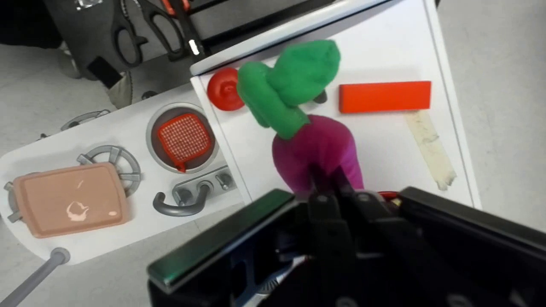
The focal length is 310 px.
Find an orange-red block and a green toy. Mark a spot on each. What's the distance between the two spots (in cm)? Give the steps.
Orange-red block: at (393, 96), depth ≈ 32.5 cm
Green toy: at (277, 88), depth ≈ 15.8 cm
Difference in the image plane ≈ 12.6 cm
Depth difference = 32.5 - 15.8 = 16.7 cm
Straight-line distance = √(difference in the image plane² + depth difference²) = √(12.6² + 16.7²) = 20.9 cm
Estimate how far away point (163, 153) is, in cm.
72.2
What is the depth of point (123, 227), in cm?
73.1
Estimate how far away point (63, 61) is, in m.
1.07
